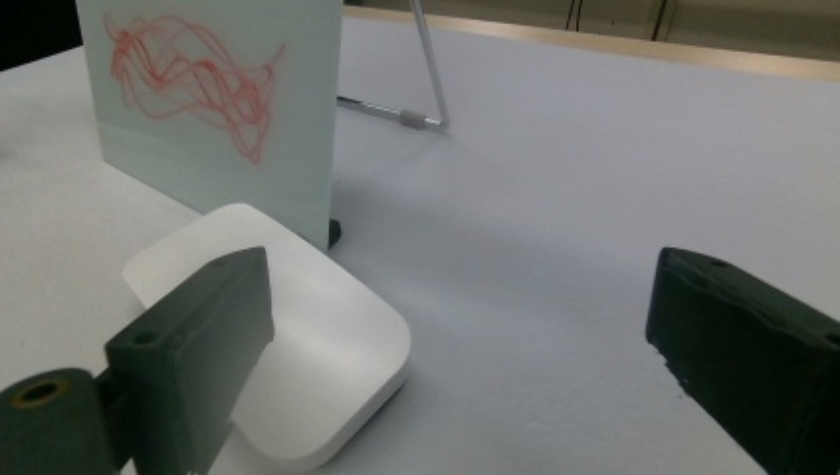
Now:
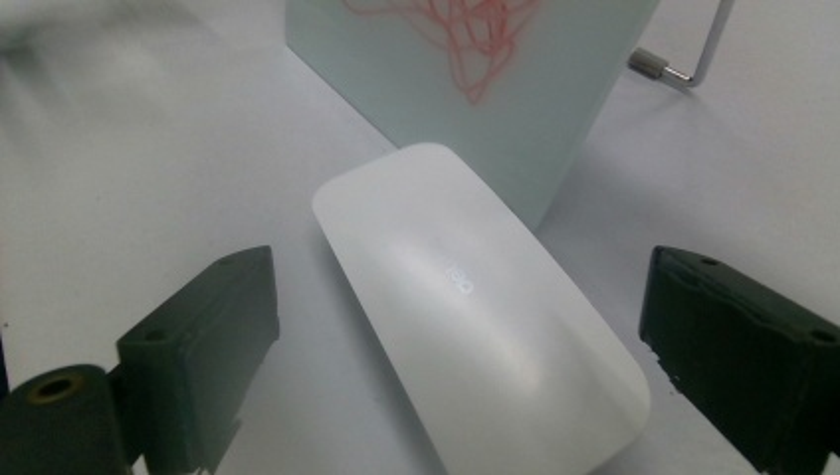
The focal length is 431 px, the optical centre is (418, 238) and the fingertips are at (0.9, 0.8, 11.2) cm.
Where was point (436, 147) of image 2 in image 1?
[235, 205]
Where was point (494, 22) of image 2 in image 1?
[252, 99]
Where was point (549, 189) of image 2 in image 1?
[322, 210]
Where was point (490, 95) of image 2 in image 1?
[265, 154]
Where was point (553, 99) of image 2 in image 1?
[304, 142]
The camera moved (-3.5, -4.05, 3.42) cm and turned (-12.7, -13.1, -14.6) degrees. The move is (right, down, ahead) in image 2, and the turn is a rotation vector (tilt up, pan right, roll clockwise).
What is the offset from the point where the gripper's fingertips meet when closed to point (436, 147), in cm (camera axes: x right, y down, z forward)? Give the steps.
Match in image 1: (235, 205)
Lens distortion: small
Without the rotation = (235, 205) rotated by (12.7, 13.1, 14.6) degrees = (362, 79)
Disparity in x = 362 - 436 = -74 px
Pixels from centre = 362 - 418 = -56 px
Depth = (focal length * move right - pixels from centre * move ahead) / disparity = (431 * (-3.5) - (-56) * 3.42) / (-74) = (-1508.5 - (-191.52)) / (-74) = -1316.98 / (-74) = 17.8 cm
Right of the camera = (x - centre x) * depth / focal length = (436 - 418) * 17.8 / 431 = 0.7 cm
Down from the camera = (y - centre y) * depth / focal length = (147 - 238) * 17.8 / 431 = -3.8 cm
Offset = (right, down, depth) - fingertips = (0.7, -3.8, 17.8) - (0.9, 0.8, 11.2) = (-0.2, -4.6, 6.6) cm
Between the fingers? no
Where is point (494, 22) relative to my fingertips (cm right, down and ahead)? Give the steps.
Match in image 1: (252, 99)
Lens distortion: small
Without the rotation = (252, 99) rotated by (12.7, 13.1, 14.6) degrees = (399, -34)
Disparity in x = 399 - 494 = -95 px
Pixels from centre = 399 - 418 = -19 px
Depth = (focal length * move right - pixels from centre * move ahead) / disparity = (431 * (-3.5) - (-19) * 3.42) / (-95) = (-1508.5 - (-64.98)) / (-95) = -1443.52 / (-95) = 15.2 cm
Right of the camera = (x - centre x) * depth / focal length = (494 - 418) * 15.2 / 431 = 2.7 cm
Down from the camera = (y - centre y) * depth / focal length = (22 - 238) * 15.2 / 431 = -7.6 cm
Offset = (right, down, depth) - fingertips = (2.7, -7.6, 15.2) - (0.9, 0.8, 11.2) = (1.8, -8.4, 4.0) cm
Between the fingers? no
